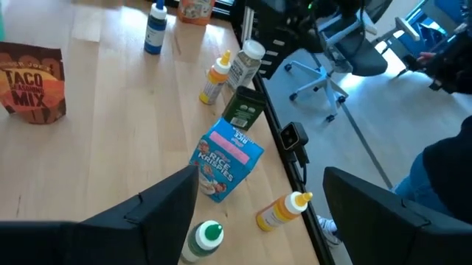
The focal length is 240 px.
<question>Is the gripper currently to the right of the taco mix packet at <32, 67>, so that it must move left? (yes/no)</question>
<answer>Yes</answer>
<question>Measure the gap from the fingertips to the cap at <253, 48>. Answer in inches. Round it. Leave out the unit.</question>
<answer>16</answer>
<question>Along the approach vector, what's the offset from the TCP to the taco mix packet at <32, 67> in inches? Round it. Leave out the unit.</question>
<answer>7</answer>
